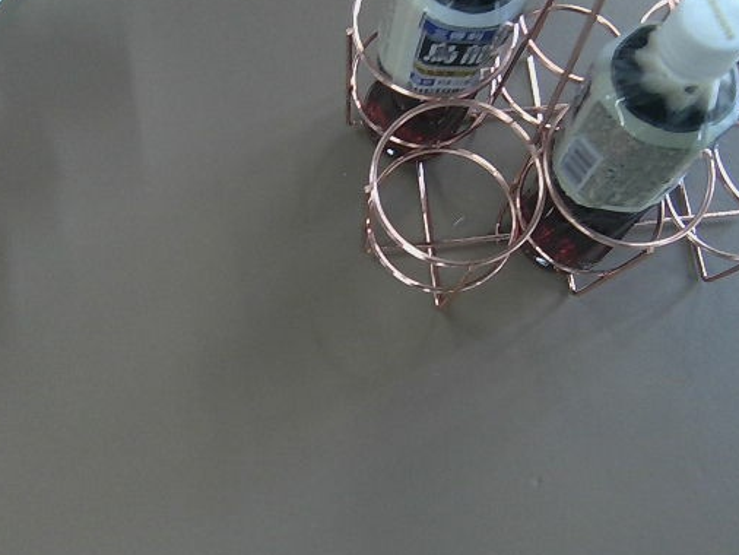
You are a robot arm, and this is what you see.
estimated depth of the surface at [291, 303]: 43.8 centimeters
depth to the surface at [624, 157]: 32.0 centimeters
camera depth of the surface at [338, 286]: 44.2 centimeters
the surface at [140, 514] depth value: 40.0 centimeters
